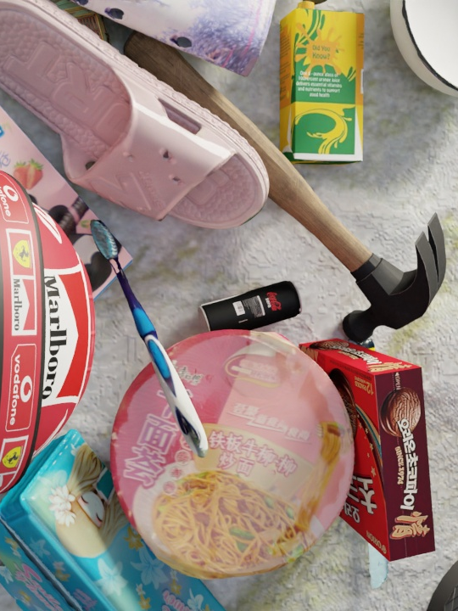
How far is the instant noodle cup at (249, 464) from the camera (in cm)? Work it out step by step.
Edge pixels: (231, 330), (231, 577)
True size parallel to the image plane ≈ 19.1 cm
Apparent size = 577 - 330 = 247 px
Focal length ≈ 780 px
Depth = focal length * true size / apparent size = 780 * 19.1 / 247 = 60.3 cm
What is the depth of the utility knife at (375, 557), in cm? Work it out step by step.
Edge pixels: (364, 341), (380, 587)
True size parallel to the image plane ≈ 21.8 cm
Apparent size = sqrt((380 - 364)^2 + (587 - 341)^2) = 247 px
Depth = focal length * true size / apparent size = 780 * 21.8 / 247 = 68.8 cm
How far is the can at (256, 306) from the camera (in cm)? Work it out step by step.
Edge pixels: (206, 322), (299, 295)
True size parallel to the image plane ≈ 7.9 cm
Apparent size = sqrt((299 - 206)^2 + (322 - 295)^2) = 97 px
Depth = focal length * true size / apparent size = 780 * 7.9 / 97 = 63.5 cm
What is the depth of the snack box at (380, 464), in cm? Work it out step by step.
Edge pixels: (345, 340), (398, 560)
True size parallel to the image plane ≈ 17.6 cm
Apparent size = sqrt((398 - 345)^2 + (560 - 340)^2) = 226 px
Depth = focal length * true size / apparent size = 780 * 17.6 / 226 = 60.7 cm
